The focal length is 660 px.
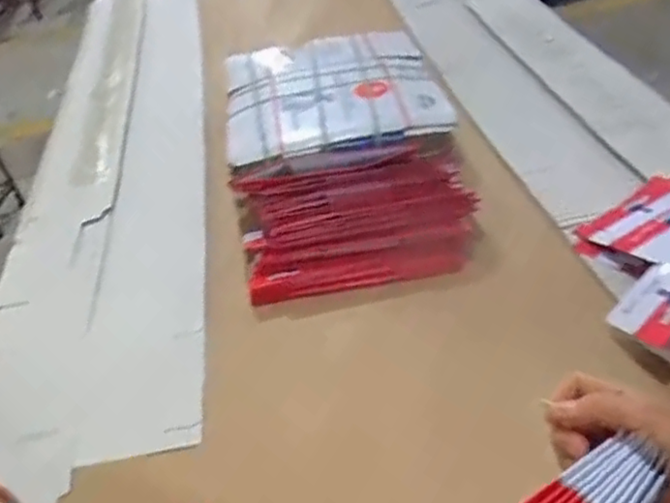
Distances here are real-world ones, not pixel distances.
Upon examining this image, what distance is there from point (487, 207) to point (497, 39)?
0.745m

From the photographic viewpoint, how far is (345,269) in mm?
1049

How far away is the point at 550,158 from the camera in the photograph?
1488mm

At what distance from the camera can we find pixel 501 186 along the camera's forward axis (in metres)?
1.172

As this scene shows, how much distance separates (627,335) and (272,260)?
53.1 centimetres

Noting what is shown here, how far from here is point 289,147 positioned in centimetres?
123.6

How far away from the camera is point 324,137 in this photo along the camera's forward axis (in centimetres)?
122.7

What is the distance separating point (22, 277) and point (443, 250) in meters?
0.726

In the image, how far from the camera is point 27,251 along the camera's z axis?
1173 millimetres

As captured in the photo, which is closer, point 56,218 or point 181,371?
point 181,371

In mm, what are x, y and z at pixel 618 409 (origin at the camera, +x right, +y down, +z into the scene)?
(180, 100, 416)

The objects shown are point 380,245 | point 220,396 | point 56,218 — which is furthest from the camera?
point 56,218

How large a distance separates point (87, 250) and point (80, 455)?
1.459 ft

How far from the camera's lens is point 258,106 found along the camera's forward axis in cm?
135.2

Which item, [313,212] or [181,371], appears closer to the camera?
[181,371]

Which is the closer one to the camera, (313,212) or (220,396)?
(220,396)

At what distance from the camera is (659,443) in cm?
39.7

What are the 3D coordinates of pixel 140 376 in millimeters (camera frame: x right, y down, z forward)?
(-268, 173, 905)

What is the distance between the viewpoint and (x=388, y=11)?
187.4 centimetres

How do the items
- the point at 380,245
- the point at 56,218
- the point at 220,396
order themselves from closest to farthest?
1. the point at 220,396
2. the point at 380,245
3. the point at 56,218

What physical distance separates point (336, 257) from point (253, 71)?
0.611 meters

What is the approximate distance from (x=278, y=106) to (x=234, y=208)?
0.256 m

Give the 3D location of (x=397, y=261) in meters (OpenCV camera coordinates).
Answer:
(0.100, 0.016, 1.046)
